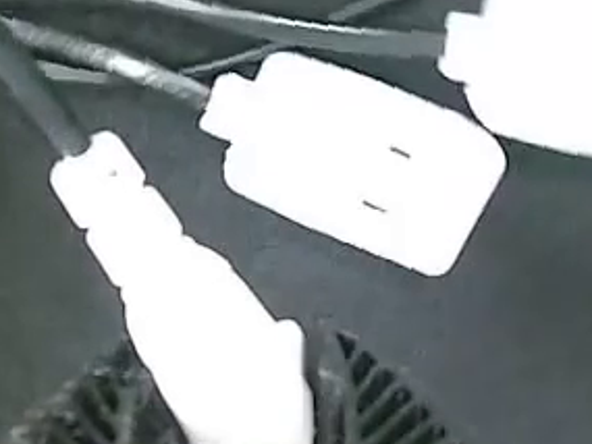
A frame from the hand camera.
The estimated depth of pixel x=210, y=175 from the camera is 202mm.
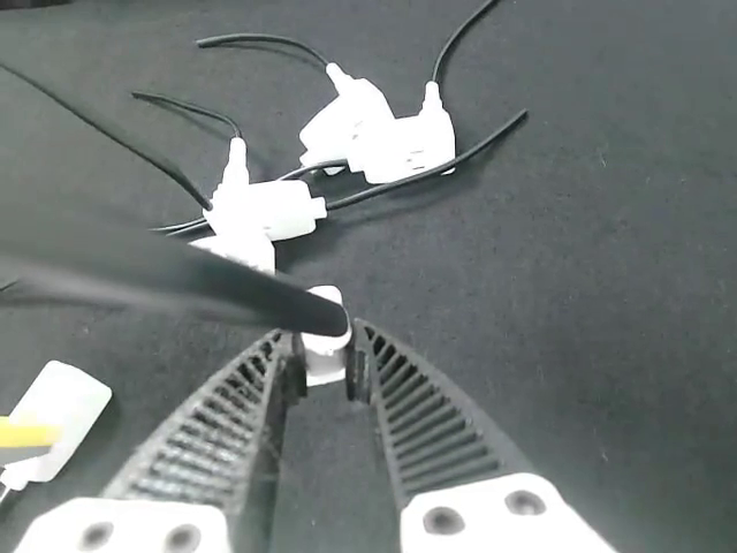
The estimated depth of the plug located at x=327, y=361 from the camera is 129mm.
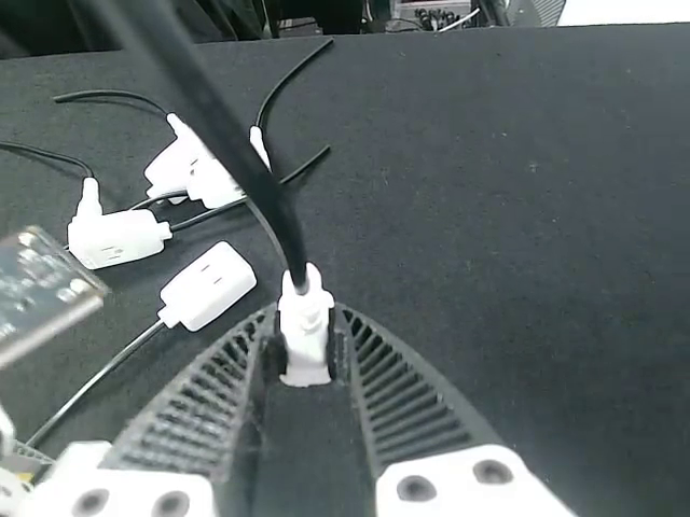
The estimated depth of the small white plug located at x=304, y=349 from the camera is 125mm.
